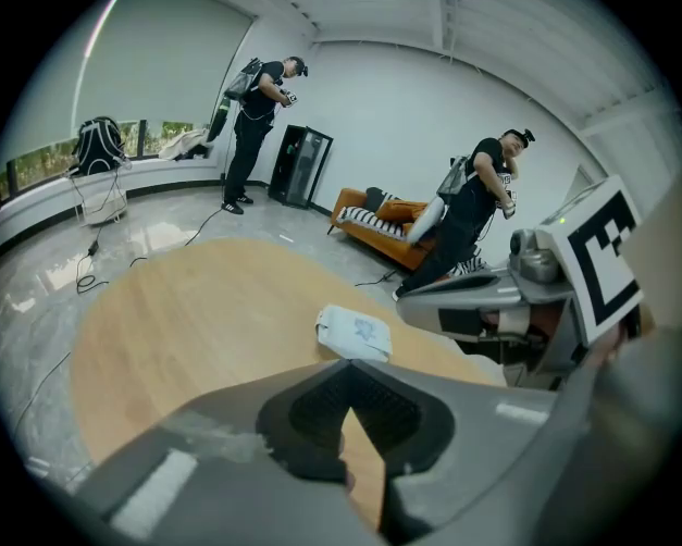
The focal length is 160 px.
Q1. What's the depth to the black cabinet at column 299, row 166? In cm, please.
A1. 187.1 cm

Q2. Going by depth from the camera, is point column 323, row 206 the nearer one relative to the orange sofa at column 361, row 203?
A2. no

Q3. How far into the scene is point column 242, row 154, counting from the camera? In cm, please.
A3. 125.8 cm

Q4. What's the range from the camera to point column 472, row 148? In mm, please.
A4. 1245 mm

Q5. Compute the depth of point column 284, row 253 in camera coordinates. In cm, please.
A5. 38.0 cm

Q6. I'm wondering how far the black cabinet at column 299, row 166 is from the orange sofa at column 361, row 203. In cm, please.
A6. 94.6 cm

